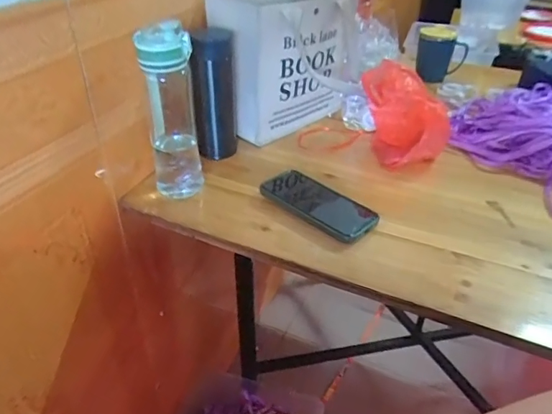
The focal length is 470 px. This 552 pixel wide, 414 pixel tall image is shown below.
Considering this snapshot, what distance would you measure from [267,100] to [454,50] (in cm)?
58.8

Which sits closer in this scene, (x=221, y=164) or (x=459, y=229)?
(x=459, y=229)

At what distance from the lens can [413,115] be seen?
72.3 cm

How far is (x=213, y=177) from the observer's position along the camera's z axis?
728 millimetres

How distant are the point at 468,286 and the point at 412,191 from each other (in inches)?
7.73

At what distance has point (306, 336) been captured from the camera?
139.7 cm

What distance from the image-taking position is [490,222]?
63.4cm

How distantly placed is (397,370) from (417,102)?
842mm

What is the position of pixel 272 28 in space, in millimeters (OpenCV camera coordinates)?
(-6, -275, 717)

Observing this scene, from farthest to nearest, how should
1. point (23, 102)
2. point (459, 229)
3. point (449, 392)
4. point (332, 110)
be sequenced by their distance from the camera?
point (449, 392) > point (332, 110) > point (459, 229) > point (23, 102)

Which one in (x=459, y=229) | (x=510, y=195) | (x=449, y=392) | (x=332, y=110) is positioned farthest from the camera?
(x=449, y=392)

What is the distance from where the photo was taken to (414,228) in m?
0.625

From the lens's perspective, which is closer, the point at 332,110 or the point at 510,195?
the point at 510,195

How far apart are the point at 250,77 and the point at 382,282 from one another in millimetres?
401

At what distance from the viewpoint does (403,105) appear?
0.754 metres

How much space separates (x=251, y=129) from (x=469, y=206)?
1.234 ft

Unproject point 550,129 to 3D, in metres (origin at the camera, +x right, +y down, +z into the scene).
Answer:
(0.438, -0.123, 0.743)

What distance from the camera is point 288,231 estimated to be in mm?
619

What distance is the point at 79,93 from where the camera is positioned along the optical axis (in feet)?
1.870

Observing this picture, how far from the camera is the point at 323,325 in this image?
54.83 inches

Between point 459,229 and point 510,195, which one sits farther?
point 510,195

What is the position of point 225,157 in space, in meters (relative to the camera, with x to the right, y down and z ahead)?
(-0.085, -0.084, 0.779)

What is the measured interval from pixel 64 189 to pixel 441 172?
0.558 m
